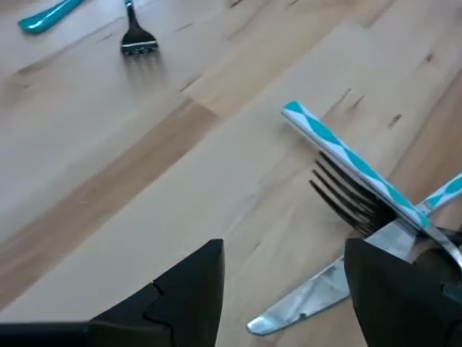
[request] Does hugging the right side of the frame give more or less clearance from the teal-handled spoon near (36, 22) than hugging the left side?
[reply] More.
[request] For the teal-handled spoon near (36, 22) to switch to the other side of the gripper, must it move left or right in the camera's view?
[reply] Right.
